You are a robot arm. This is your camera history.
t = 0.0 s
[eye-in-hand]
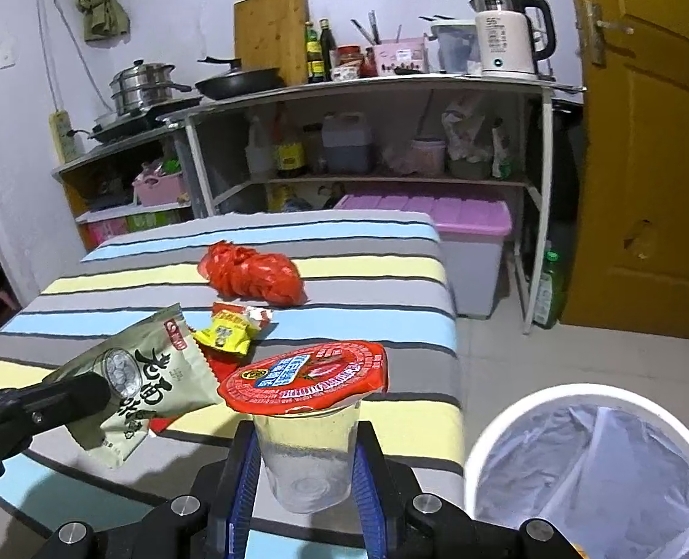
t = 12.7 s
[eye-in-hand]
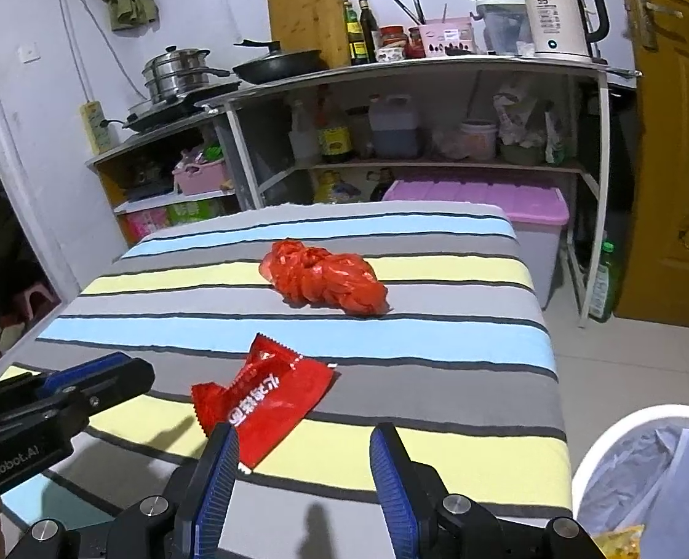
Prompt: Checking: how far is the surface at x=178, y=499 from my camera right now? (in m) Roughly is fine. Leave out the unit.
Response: 0.07

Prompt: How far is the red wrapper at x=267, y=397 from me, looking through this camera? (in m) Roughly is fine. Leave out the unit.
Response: 0.25

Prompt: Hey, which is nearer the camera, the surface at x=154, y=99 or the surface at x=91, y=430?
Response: surface at x=91, y=430

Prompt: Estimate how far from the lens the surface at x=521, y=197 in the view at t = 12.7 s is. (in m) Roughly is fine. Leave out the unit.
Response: 1.00

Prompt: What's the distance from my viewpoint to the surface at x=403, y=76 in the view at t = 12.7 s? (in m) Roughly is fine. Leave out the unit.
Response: 1.17

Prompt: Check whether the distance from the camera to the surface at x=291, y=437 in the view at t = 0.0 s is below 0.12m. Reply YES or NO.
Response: YES

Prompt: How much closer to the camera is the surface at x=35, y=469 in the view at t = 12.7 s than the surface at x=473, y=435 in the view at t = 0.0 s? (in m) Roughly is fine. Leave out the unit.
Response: 0.71

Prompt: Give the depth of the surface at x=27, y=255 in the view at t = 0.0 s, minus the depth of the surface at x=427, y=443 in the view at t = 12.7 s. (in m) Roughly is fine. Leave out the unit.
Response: 0.93

